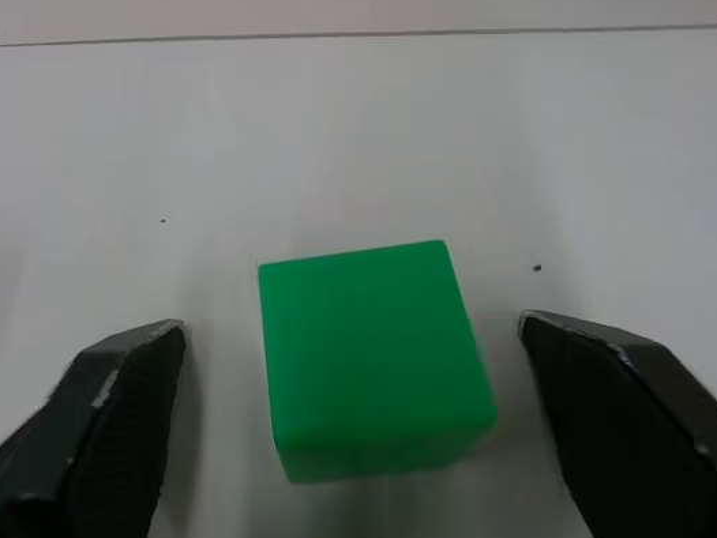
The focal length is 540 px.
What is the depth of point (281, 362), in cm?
7.3
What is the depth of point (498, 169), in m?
0.116
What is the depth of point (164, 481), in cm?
8.7
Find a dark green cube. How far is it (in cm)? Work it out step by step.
Location: (370, 358)
Edges: (267, 377), (475, 349)
Span in the image = √((475 - 267)² + (377 - 349)²) = 210 px
Physical span ≈ 2.9 cm
Depth = focal length × physical span / span in the image = 540 × 2.9 / 210 = 7.5 cm
